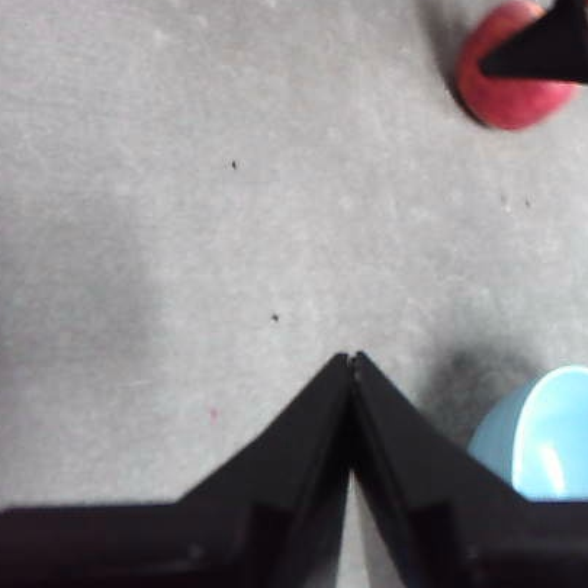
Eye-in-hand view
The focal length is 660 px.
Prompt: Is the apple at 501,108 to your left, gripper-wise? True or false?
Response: False.

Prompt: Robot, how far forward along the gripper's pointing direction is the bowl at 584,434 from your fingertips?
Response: Around 18.6 cm to go.

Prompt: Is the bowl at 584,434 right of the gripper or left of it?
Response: Hmm, right.

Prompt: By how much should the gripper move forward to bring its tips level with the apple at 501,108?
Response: It's 30.7 cm.

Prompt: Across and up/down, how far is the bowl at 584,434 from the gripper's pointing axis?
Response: Shift 12.3 cm right and 14.8 cm down.

